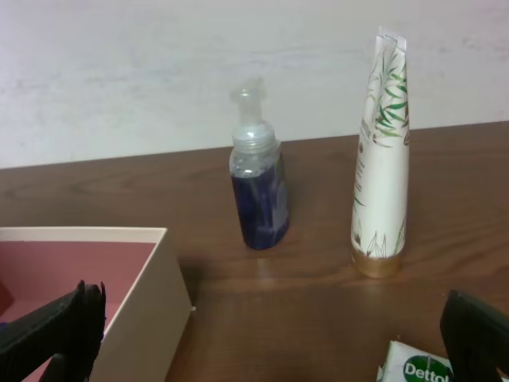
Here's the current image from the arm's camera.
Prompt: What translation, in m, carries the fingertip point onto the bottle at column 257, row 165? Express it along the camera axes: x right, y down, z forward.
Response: [-0.013, -0.058, 0.232]

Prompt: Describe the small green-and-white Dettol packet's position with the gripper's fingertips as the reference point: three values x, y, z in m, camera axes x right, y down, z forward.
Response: [0.090, 0.077, 0.121]

